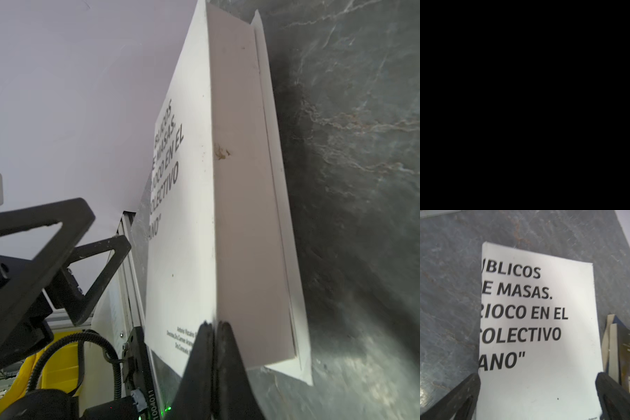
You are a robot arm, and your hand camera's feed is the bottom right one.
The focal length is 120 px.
How far forward must the end effector still travel before its fingertips come level with the white book near 538,319?
=> 112 mm in the pointing direction.
Estimate how far the white book near 538,319 sits to the left or right of the gripper tips.
=> It's 7 mm right.
